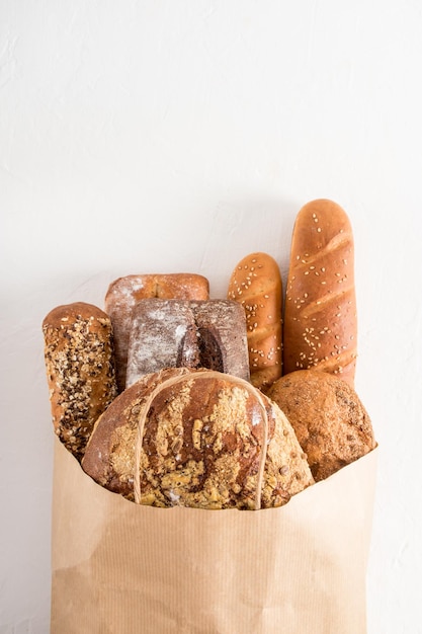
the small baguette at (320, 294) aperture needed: 7 cm
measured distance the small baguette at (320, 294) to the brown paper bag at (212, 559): 33 cm
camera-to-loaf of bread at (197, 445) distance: 79 cm
